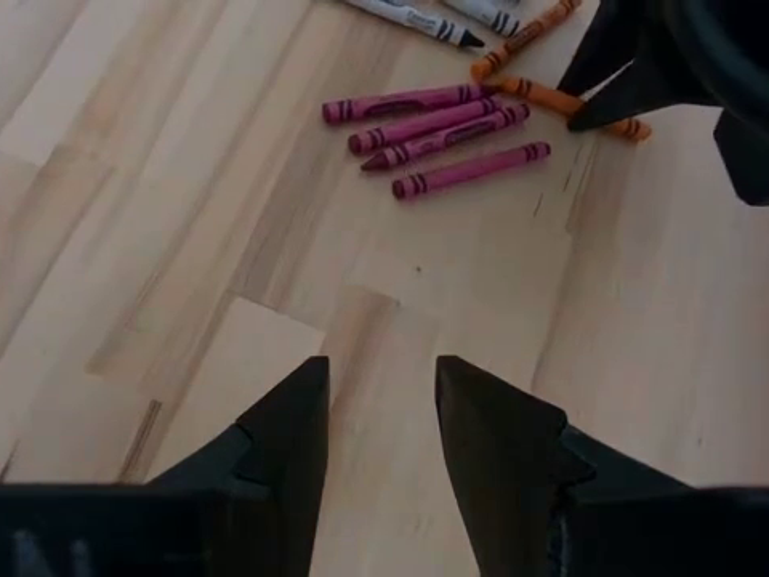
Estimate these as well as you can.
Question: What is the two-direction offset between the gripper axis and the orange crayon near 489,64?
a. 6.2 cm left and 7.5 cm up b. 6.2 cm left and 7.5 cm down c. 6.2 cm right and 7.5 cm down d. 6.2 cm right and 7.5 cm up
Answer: d. 6.2 cm right and 7.5 cm up

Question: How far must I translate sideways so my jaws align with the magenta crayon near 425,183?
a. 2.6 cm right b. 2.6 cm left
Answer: a. 2.6 cm right

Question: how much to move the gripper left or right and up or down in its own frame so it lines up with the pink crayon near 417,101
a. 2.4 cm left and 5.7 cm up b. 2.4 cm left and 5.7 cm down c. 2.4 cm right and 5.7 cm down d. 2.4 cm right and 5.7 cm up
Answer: d. 2.4 cm right and 5.7 cm up

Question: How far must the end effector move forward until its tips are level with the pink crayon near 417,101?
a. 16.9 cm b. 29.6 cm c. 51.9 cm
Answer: a. 16.9 cm

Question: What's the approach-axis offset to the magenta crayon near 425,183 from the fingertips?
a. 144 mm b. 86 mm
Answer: a. 144 mm

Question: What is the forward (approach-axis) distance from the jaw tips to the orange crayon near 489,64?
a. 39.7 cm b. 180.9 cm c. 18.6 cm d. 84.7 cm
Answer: c. 18.6 cm

